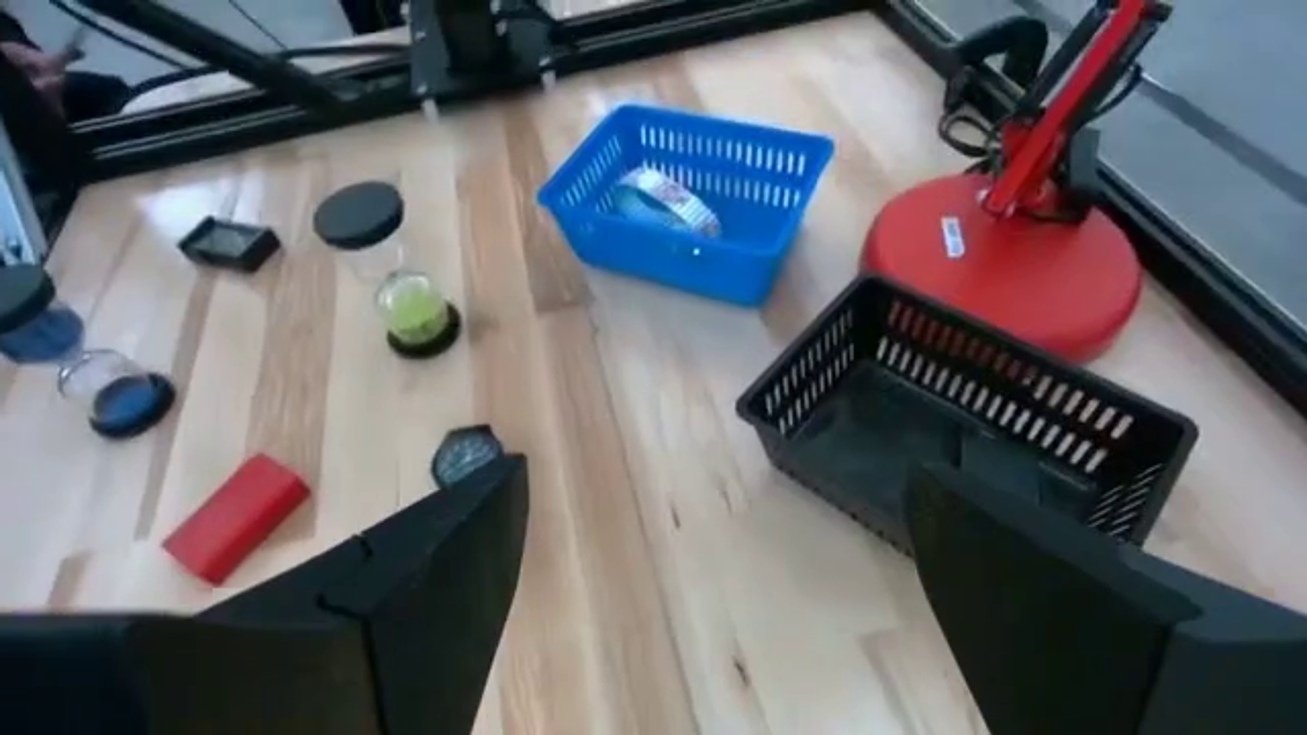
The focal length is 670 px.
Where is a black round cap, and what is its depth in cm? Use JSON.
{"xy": [360, 213], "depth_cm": 33.9}
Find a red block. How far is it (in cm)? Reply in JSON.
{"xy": [260, 493], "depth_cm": 33.9}
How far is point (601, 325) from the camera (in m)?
0.409
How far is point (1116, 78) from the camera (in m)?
0.322
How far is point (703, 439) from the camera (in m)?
0.350
